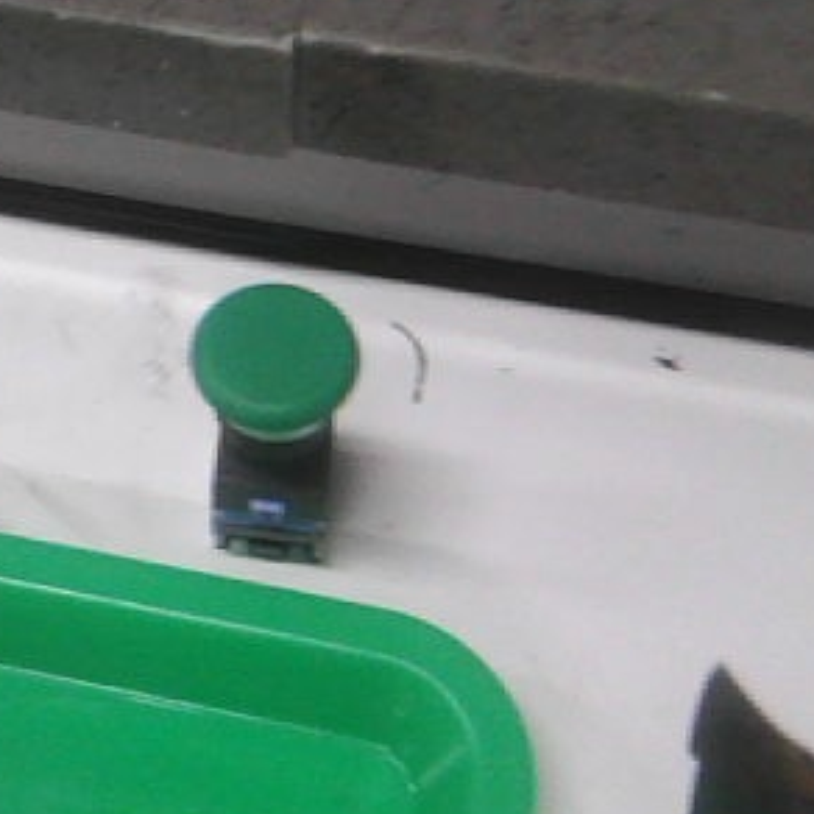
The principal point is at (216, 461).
**Question:** Hey, could you tell me where the green button sits relative to the gripper camera? Give me x, y, z in centimetres, with the axes defined as x right, y down, z forward.
**Answer:** [1.2, -2.3, 30.2]

